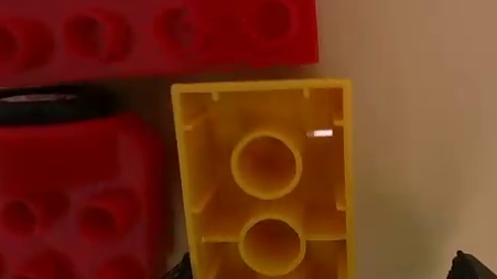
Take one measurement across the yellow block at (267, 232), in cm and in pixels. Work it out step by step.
Real size ≈ 3.1 cm
Edge pixels: (187, 233), (352, 231)
Size in pixels = √((352 - 187)² + (233 - 231)²) = 165 px
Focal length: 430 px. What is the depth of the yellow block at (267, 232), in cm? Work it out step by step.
Distance = focal length · real size / size in pixels = 430 · 3.1 / 165 = 8.1 cm
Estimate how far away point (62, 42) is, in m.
0.08
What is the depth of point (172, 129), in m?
0.10
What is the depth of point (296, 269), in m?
0.09
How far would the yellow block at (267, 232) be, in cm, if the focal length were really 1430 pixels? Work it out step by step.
Distance = focal length · real size / size in pixels = 1430 · 3.1 / 165 = 26.9 cm
